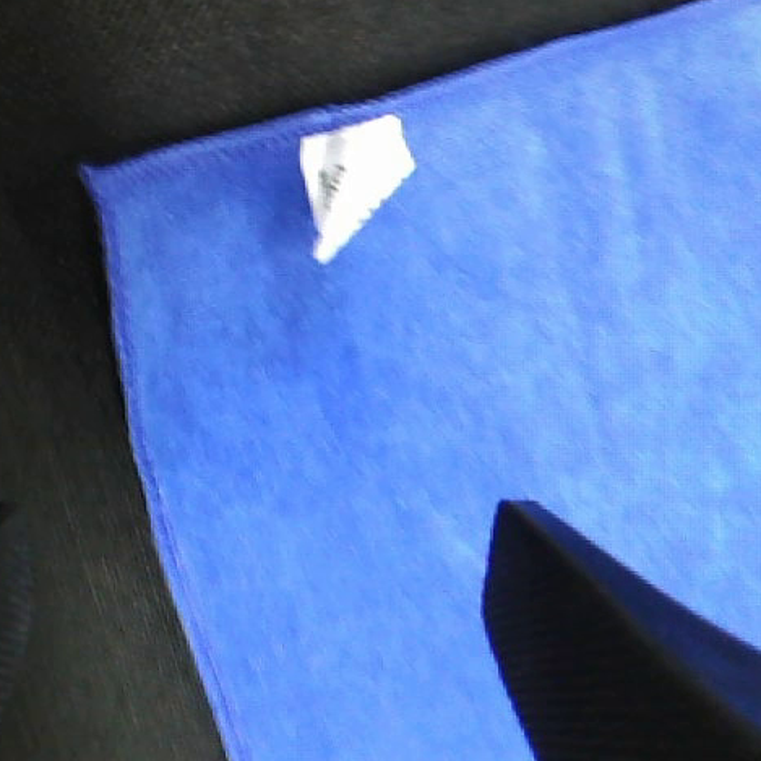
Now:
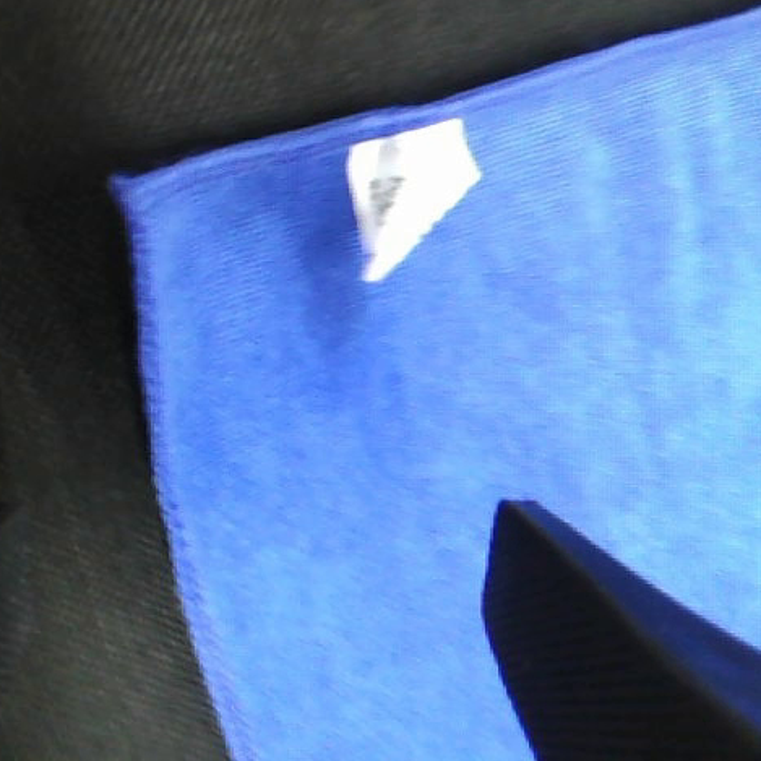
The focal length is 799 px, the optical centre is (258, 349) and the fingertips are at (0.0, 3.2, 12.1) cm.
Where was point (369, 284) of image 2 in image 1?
[323, 265]
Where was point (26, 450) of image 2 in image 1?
[17, 414]
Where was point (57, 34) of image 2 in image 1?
[38, 47]
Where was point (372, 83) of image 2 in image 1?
[319, 84]
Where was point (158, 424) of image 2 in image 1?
[133, 391]
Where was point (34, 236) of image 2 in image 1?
[21, 223]
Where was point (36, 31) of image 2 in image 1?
[20, 45]
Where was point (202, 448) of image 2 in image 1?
[174, 413]
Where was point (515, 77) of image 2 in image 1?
[445, 75]
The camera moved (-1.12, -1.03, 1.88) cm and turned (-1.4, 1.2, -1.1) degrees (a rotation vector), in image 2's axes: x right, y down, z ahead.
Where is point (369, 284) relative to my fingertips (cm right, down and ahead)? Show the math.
Match in image 1: (323, 265)
Lens distortion: small
With the camera's turn undone = (323, 265) rotated by (1.4, -1.2, 1.1) degrees = (308, 246)
Disparity in x = 308 - 369 = -61 px
Pixels from centre = 308 - 258 = 50 px
Depth = (focal length * move right - pixels from centre * move ahead) / disparity = (799 * (-1.12) - 50 * 1.88) / (-61) = (-894.88 - 94) / (-61) = -988.88 / (-61) = 16.2 cm
Right of the camera = (x - centre x) * depth / focal length = (369 - 258) * 16.2 / 799 = 2.3 cm
Down from the camera = (y - centre y) * depth / focal length = (284 - 349) * 16.2 / 799 = -1.3 cm
Offset = (right, down, depth) - fingertips = (2.3, -1.3, 16.2) - (0.0, 3.2, 12.1) = (2.3, -4.5, 4.1) cm
If I closed now, would that point be between the fingertips? no
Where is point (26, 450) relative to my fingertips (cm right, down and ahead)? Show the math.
Match in image 1: (17, 414)
Lens distortion: small
With the camera's turn undone = (17, 414) rotated by (1.4, -1.2, 1.1) degrees = (-2, 390)
Disparity in y = 390 - 450 = -60 px
Pixels from centre = 390 - 349 = 41 px
Depth = (focal length * move down - pixels from centre * move ahead) / disparity = (799 * (-1.03) - 41 * 1.88) / (-60) = (-822.97 - 77.08) / (-60) = -900.05 / (-60) = 15.0 cm
Right of the camera = (x - centre x) * depth / focal length = (26 - 258) * 15.0 / 799 = -4.4 cm
Down from the camera = (y - centre y) * depth / focal length = (450 - 349) * 15.0 / 799 = 1.9 cm
Offset = (right, down, depth) - fingertips = (-4.4, 1.9, 15.0) - (0.0, 3.2, 12.1) = (-4.4, -1.3, 2.9) cm
If I closed now, would that point be between the fingertips? no
